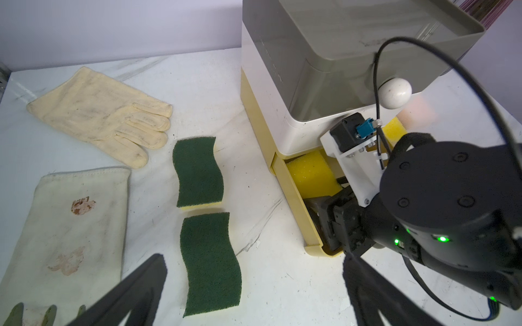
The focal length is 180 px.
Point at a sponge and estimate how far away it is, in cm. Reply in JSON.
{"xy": [207, 253], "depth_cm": 25.1}
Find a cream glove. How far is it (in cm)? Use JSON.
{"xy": [93, 107], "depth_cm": 35.2}
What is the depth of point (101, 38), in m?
0.402
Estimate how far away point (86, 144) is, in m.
0.324
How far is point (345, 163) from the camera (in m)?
0.204
